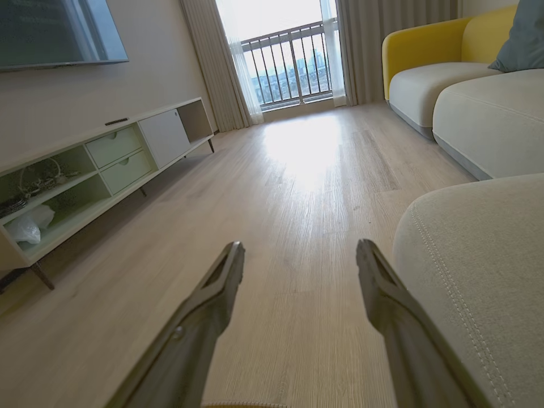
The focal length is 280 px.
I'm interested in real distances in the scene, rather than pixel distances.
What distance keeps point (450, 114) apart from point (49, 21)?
6.917ft

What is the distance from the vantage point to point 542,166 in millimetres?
648

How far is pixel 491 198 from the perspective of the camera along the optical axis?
15.51 inches

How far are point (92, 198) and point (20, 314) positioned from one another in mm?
621

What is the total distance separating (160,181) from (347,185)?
1.51 meters

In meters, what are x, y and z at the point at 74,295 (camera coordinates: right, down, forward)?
(-0.753, 0.351, 1.134)

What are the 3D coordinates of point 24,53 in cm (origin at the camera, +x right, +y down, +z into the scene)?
(-119.2, -72.6, 141.0)

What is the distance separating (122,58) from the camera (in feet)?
6.74

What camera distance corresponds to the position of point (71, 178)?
139.6cm

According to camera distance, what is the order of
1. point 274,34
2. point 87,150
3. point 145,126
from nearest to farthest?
point 87,150 → point 145,126 → point 274,34

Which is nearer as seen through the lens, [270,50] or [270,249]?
[270,249]

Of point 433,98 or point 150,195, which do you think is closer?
point 433,98

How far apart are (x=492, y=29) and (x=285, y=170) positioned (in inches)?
63.24

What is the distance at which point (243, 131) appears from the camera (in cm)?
329.9

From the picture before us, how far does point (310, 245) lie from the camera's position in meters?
1.01

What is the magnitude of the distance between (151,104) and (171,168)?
1.808ft

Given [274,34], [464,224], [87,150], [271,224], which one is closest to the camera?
[464,224]

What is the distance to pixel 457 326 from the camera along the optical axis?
0.28 metres

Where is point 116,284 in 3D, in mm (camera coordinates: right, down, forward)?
(-590, 309, 1125)

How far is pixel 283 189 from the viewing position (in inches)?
59.68

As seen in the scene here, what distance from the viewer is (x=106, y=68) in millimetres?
2015

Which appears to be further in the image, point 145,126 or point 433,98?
point 145,126

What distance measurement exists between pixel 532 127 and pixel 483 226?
587 millimetres
